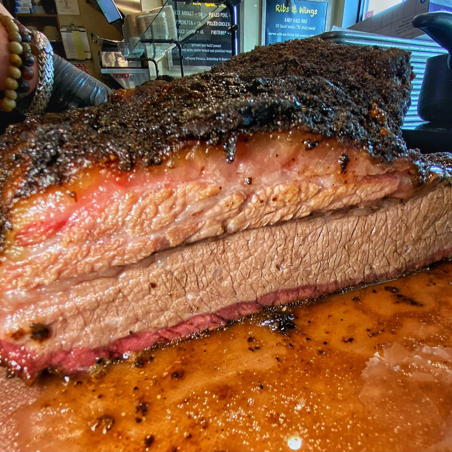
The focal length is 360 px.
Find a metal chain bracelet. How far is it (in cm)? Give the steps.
Position in the image: (43, 73)
Edge pixels: (40, 113), (42, 33)
Size in pixels = sqrt((42 - 40)^2 + (113 - 33)^2) = 80 px
Physical size: about 6.8 cm
Distance = focal length * physical size / size in pixels = 360 * 6.8 / 80 = 30.6 cm
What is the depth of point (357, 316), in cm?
22.5
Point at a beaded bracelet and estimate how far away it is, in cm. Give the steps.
Position in the image: (15, 66)
Edge pixels: (8, 111), (19, 22)
Size in pixels = sqrt((19 - 8)^2 + (111 - 22)^2) = 90 px
Physical size: about 7.1 cm
Distance = focal length * physical size / size in pixels = 360 * 7.1 / 90 = 28.4 cm
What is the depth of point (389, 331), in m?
0.214
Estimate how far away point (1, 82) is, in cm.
28.9
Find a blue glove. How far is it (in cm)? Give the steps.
Position in the image: (74, 87)
Edge pixels: (53, 80), (106, 99)
Size in pixels = sqrt((106 - 53)^2 + (99 - 80)^2) = 56 px
Physical size: about 5.5 cm
Distance = focal length * physical size / size in pixels = 360 * 5.5 / 56 = 35.4 cm
